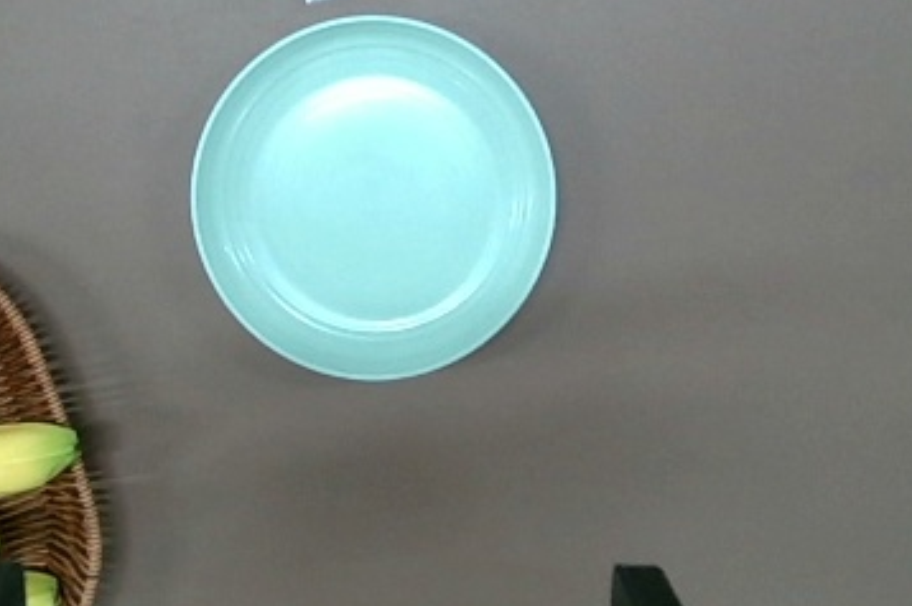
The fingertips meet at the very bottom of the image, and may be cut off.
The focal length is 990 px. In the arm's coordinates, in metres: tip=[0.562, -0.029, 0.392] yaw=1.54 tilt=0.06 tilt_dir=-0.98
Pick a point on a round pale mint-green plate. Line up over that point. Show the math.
Round pale mint-green plate: at (373, 189)
Going straight down, the gripper lands at: (400, 239)
Gap right in the picture ≈ -0.015 m
Gap up in the picture ≈ 0.028 m
Picture right, in the arm's axes = (cos(yaw), sin(yaw)) = (cos(1.54), sin(1.54)) = (0.031, 1.000)
Picture up, in the arm's axes = (-sin(yaw), cos(yaw)) = (-1.000, 0.031)
Move = gap right × picture right + gap up × picture up = -0.015 × (0.031, 1.000) + 0.028 × (-1.000, 0.031) = (-0.028, -0.014) m
New position = tip + move = (0.562, -0.029) + (-0.028, -0.014) = (0.534, -0.043) m
Distance to move = √((-0.028)² + (-0.014)²) = 0.031 m
Lined up before moving (within 0.02 m)? 0.031 ≥ 0.02, so no
